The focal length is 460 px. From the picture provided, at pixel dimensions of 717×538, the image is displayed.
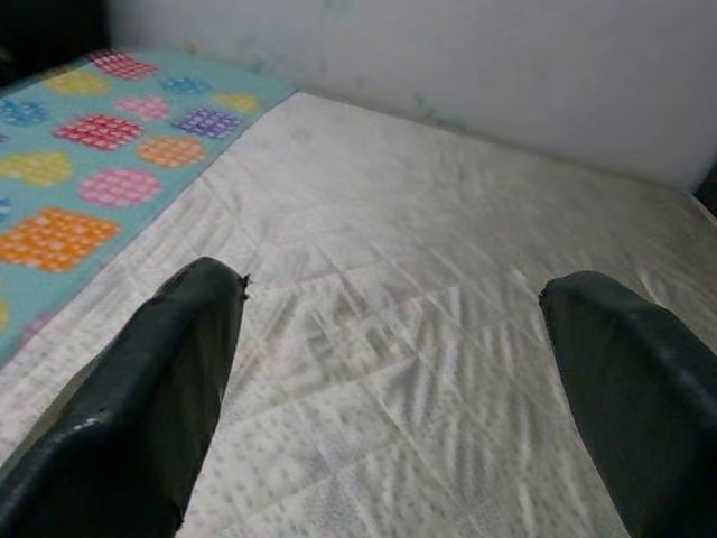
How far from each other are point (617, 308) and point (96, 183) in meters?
0.90

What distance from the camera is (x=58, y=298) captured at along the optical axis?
0.59 meters

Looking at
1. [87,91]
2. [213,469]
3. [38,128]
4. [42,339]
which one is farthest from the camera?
[87,91]

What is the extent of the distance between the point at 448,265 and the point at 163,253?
0.47m

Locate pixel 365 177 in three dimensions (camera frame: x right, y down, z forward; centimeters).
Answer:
(1.5, -19.8, 100.7)

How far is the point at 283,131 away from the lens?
1.11 metres

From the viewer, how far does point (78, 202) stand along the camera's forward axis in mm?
755

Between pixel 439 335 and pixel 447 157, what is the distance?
653 millimetres

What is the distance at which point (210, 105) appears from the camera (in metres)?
1.14

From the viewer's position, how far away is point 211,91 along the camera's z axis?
1.20 metres

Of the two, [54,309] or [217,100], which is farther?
[217,100]

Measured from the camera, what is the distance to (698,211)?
1.20 meters

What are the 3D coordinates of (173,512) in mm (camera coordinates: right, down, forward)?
(-29, 38, 70)

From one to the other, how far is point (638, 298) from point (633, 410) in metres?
0.02

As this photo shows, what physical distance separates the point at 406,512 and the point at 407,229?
20.79 inches

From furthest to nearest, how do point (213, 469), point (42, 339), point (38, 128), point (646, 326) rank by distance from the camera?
point (38, 128)
point (42, 339)
point (213, 469)
point (646, 326)

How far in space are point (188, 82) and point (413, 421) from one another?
1092 mm

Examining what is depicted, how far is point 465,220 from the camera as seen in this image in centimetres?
94.5

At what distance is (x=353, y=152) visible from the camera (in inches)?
42.98

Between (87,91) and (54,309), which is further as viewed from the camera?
(87,91)

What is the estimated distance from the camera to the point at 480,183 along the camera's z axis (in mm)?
1100

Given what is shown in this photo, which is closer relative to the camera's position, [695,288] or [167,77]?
[695,288]

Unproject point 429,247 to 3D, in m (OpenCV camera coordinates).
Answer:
(0.130, -0.037, 0.842)
